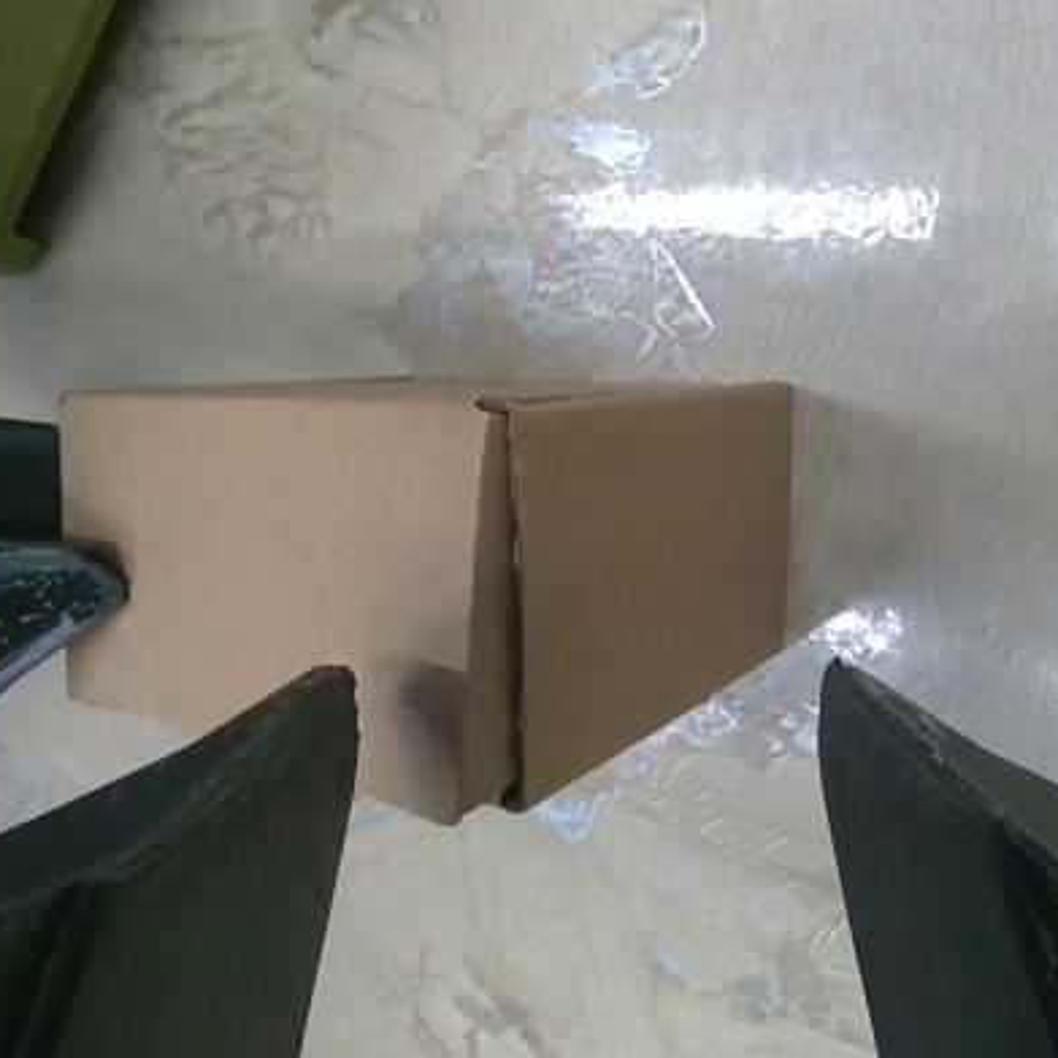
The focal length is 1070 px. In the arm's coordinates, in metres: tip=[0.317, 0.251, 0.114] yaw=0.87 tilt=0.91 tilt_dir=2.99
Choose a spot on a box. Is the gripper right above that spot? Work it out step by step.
Box: at (537, 569)
Going straight down, the gripper lands at: (840, 587)
Gap right in the image: about -0.007 m
Gap up in the image: about 0.016 m
Image right, in the arm's axes = (cos(yaw), sin(yaw)) = (cos(0.87), sin(0.87)) = (0.645, 0.764)
Image up, in the arm's axes = (-sin(yaw), cos(yaw)) = (-0.764, 0.645)
Move = gap right * image right + gap up * image up = -0.007 * (0.645, 0.764) + 0.016 * (-0.764, 0.645) = (-0.017, 0.005) m
Goal = tip + move = (0.317, 0.251) + (-0.017, 0.005) = (0.300, 0.256) m
Distance to move = sqrt((-0.017)^2 + 0.005^2) = 0.018 m
Lined up (within 0.02 m)? 0.018 < 0.02, so yes
